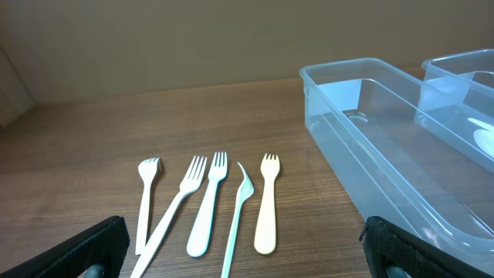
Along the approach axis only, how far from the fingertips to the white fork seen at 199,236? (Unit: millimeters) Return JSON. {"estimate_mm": 128}
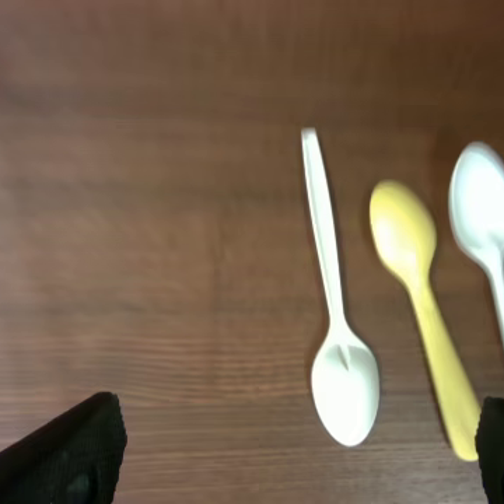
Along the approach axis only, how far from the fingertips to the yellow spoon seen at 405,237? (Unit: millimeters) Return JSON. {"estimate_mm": 149}
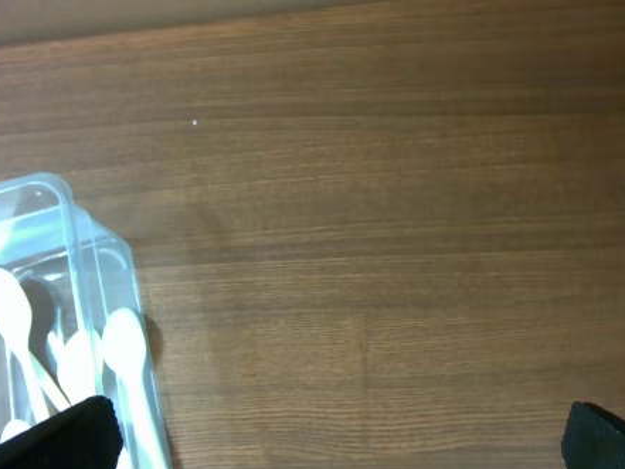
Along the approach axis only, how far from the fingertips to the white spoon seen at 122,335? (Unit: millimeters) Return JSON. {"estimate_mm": 222}
